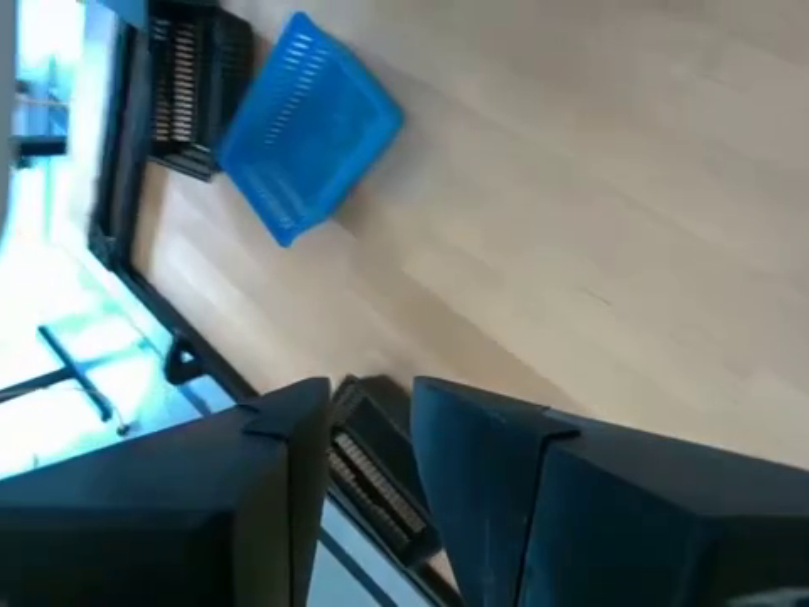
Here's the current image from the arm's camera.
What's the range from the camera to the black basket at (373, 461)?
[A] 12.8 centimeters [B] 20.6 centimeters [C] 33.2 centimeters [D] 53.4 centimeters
[D] 53.4 centimeters
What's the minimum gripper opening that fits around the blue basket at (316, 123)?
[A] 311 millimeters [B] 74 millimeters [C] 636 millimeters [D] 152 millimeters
[D] 152 millimeters
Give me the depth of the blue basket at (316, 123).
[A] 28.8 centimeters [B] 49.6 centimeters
[B] 49.6 centimeters
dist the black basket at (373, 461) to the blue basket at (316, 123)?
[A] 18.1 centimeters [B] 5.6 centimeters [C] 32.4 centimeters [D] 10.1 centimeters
[C] 32.4 centimeters
